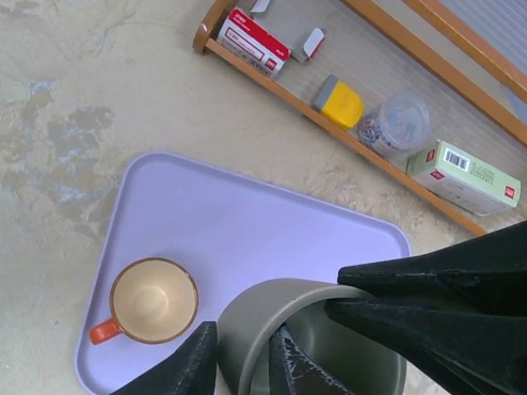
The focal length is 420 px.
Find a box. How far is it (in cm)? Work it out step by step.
Location: (443, 168)
Edges: (415, 155), (516, 205)
Size in pixels = sqrt((516 - 415)^2 + (205 - 155)^2) = 113 px
Real size: about 12.4 cm
Depth = focal length * real size / size in pixels = 420 * 12.4 / 113 = 46.1 cm
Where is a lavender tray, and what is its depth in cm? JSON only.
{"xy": [241, 232], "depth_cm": 40.3}
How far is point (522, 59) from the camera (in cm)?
37.7
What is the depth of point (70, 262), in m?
0.35
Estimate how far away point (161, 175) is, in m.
0.38
